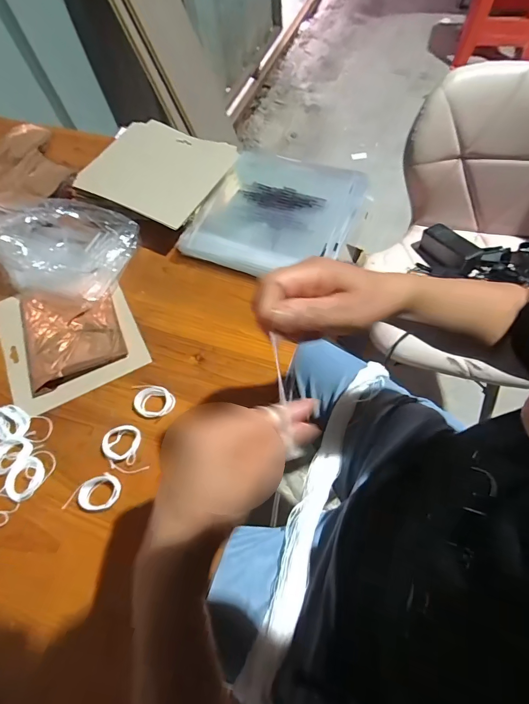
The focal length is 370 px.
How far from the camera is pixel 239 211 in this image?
543 mm

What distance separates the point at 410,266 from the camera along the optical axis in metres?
0.82

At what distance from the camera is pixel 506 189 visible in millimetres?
776

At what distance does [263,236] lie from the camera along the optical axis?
20.36 inches

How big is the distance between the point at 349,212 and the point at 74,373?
425 mm

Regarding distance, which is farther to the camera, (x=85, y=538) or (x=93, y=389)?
(x=93, y=389)

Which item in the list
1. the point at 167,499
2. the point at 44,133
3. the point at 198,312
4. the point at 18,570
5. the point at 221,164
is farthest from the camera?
the point at 44,133

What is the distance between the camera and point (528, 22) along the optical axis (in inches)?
63.29

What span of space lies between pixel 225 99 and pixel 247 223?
6.590 feet

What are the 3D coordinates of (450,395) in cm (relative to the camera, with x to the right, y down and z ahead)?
(56.6, 13.3, 112.5)

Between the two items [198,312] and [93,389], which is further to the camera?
[198,312]

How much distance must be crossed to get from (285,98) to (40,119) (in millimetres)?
1443

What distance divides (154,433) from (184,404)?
0.150ft

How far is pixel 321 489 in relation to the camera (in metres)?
0.54

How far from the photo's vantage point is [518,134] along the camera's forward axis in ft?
2.34

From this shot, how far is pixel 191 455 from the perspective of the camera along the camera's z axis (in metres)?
0.23

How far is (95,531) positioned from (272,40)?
272.8cm

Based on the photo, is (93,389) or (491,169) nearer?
(93,389)

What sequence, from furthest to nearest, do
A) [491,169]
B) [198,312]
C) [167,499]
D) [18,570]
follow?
[491,169], [198,312], [18,570], [167,499]

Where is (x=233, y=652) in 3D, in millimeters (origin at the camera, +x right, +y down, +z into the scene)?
(-31, 298, 366)

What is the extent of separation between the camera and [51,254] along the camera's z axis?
49.8 cm

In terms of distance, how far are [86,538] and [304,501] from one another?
0.28 meters

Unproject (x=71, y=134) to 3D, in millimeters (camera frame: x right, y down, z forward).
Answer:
(-348, -393, 668)
